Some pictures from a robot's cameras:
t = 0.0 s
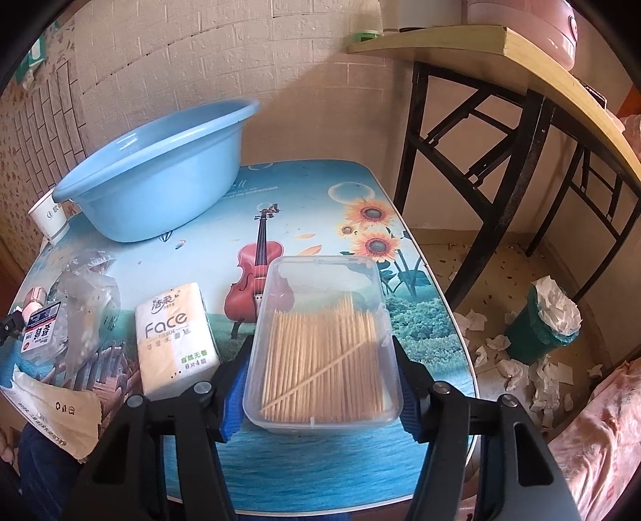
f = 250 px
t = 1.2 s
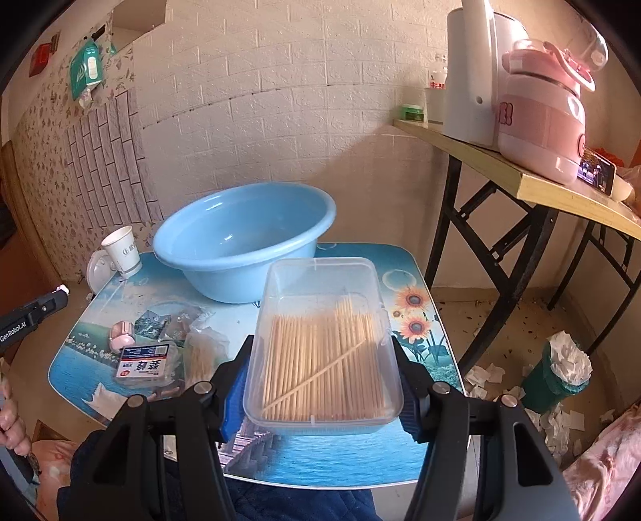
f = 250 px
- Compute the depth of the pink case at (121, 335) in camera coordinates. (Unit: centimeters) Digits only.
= 22.5
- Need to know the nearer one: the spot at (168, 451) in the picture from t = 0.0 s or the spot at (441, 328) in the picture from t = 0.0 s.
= spot at (168, 451) in the picture from t = 0.0 s
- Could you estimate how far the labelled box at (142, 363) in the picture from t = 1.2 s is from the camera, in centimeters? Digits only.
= 20.0
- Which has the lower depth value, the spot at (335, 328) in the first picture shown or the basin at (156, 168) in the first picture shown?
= spot at (335, 328) in the first picture shown
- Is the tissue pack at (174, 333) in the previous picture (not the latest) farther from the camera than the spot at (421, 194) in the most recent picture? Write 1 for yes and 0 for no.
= 0
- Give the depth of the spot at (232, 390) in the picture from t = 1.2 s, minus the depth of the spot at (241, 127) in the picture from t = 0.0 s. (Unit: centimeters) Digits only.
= -12.5
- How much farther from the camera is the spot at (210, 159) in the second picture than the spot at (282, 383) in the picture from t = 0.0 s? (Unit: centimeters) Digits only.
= 61.4
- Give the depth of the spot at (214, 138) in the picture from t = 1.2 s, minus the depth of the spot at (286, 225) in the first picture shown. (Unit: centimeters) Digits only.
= 44.9
